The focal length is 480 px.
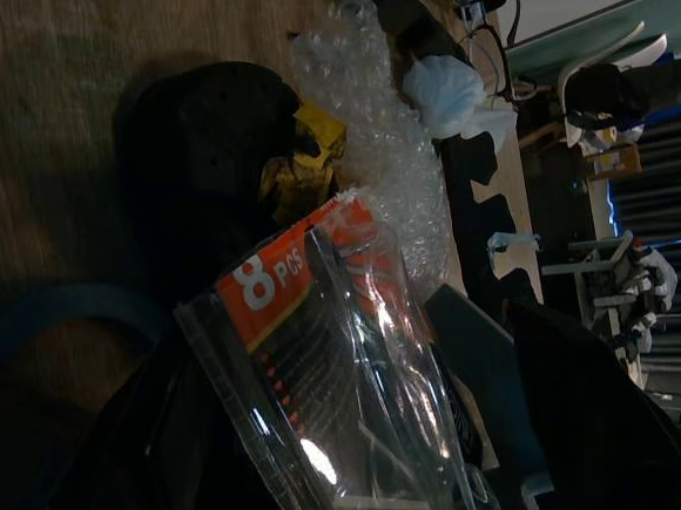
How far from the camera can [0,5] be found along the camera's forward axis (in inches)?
4.99

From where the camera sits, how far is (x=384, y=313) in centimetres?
14.1

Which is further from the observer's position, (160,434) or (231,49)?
(231,49)

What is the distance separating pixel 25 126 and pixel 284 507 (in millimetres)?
118

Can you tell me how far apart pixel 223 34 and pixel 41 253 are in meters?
0.12

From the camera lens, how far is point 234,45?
195 millimetres

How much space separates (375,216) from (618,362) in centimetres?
9.6

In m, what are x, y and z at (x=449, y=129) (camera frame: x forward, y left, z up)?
(0.302, -0.068, 0.079)

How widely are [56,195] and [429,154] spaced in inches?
6.22

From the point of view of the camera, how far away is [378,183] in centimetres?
19.9

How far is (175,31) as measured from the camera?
17.2cm

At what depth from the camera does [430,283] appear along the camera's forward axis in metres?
0.22

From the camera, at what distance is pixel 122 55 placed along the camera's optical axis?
0.15m

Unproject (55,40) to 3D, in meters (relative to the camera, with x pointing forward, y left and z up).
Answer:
(0.136, 0.083, 0.062)

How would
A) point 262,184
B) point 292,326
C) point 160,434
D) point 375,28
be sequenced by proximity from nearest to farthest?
point 160,434
point 292,326
point 262,184
point 375,28

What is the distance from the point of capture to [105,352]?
0.447 ft

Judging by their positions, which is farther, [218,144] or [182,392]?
[218,144]

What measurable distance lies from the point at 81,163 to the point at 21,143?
1.6cm

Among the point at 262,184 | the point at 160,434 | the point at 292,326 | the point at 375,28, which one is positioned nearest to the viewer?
the point at 160,434

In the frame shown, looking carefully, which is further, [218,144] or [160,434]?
[218,144]

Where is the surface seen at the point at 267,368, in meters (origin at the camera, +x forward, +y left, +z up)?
(0.095, 0.015, -0.023)

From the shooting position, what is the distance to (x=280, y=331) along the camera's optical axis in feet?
0.34

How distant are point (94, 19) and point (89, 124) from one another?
3.5cm
